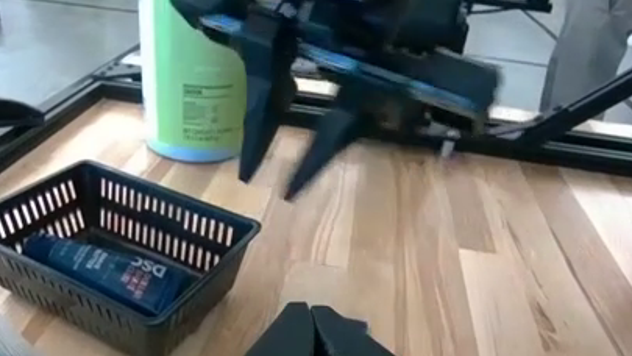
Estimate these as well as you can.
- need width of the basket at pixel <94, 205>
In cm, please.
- 10.7 cm.
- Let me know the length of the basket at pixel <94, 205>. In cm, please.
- 15.0 cm.
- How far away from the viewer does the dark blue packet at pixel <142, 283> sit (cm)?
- 30.7 cm.
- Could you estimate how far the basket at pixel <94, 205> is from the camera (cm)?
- 37.8 cm.
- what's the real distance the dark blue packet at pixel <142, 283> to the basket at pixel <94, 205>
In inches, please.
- 4.1 in.
